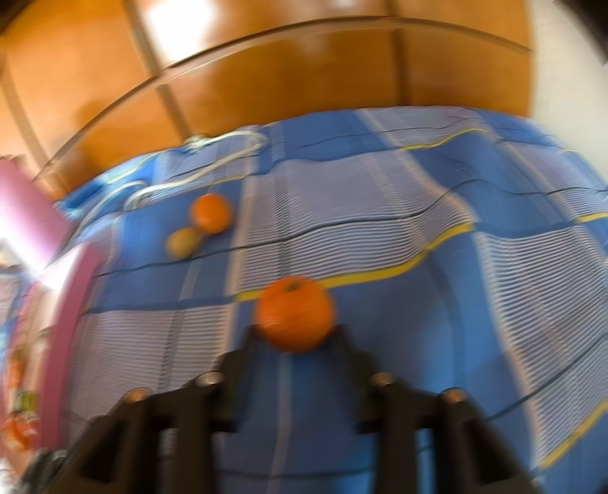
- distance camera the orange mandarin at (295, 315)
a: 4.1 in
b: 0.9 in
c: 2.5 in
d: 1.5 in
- a
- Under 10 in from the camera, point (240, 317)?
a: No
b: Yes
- b
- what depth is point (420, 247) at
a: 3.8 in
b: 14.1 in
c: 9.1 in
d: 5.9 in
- d
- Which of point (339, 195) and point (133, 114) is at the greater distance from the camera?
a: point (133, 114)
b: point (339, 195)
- a
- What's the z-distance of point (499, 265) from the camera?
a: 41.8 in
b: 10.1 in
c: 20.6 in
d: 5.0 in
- d
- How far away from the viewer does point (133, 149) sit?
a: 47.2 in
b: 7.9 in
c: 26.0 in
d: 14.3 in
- d
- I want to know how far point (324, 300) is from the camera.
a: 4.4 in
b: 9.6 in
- a
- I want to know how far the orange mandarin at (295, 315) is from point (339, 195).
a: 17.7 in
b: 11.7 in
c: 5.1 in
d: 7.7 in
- c
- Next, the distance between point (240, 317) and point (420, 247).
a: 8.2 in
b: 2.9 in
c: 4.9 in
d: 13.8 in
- c
